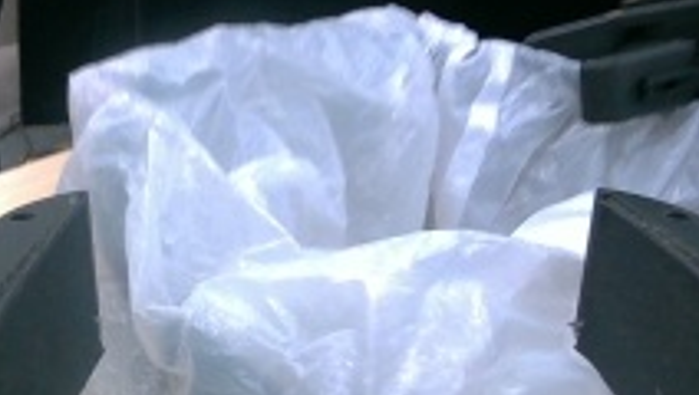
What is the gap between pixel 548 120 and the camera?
27.2 centimetres

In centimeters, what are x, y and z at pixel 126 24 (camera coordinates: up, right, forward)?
(42.8, -55.1, 171.5)

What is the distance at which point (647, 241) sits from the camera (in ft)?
0.30

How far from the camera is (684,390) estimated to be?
86mm

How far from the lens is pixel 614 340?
9.9 centimetres

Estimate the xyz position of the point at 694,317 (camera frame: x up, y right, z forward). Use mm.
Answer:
(-13, 38, 84)

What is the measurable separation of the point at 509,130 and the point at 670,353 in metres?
0.19

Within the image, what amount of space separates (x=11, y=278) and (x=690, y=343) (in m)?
0.08

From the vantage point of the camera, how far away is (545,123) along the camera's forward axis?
272 millimetres

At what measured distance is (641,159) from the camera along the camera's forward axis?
27.4 centimetres

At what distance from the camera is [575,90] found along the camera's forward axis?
0.27 m

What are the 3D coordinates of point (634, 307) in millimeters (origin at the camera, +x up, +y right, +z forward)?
(-14, 36, 95)

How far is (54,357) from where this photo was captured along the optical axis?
84mm

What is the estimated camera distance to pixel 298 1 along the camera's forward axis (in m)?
1.56
